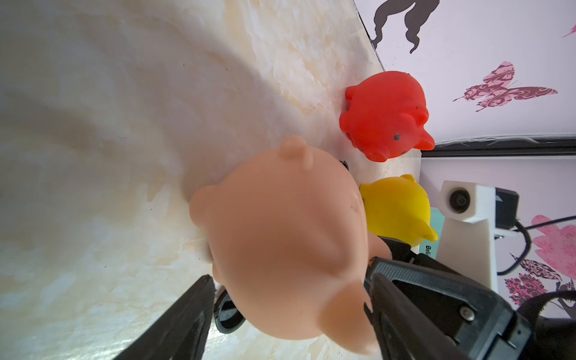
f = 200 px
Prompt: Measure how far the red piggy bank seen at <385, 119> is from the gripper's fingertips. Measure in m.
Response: around 0.228 m

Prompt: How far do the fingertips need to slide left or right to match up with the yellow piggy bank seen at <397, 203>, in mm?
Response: right: 167 mm

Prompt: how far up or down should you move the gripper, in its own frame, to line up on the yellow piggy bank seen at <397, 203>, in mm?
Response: down: 95 mm

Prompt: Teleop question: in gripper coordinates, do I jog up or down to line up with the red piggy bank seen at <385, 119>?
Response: up

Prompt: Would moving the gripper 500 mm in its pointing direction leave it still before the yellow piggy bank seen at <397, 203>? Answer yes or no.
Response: no

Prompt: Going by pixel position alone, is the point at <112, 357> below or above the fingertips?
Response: below

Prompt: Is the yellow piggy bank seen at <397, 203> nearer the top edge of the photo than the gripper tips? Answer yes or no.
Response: yes

